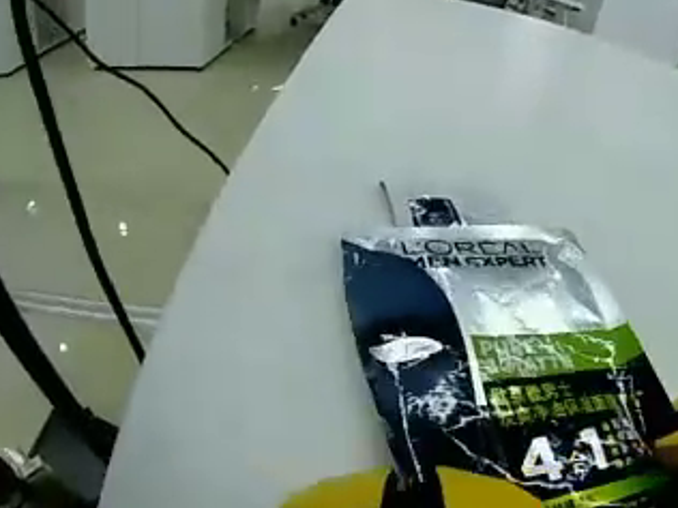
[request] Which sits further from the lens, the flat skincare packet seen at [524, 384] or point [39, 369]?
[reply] point [39, 369]
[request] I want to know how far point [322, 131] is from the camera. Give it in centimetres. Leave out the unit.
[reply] 26.4
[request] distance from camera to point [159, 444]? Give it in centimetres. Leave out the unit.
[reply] 11.5
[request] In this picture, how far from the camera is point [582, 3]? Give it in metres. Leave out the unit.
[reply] 2.159
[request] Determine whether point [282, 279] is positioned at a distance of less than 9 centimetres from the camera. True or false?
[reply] false
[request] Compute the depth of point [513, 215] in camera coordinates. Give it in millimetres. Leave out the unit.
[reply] 218
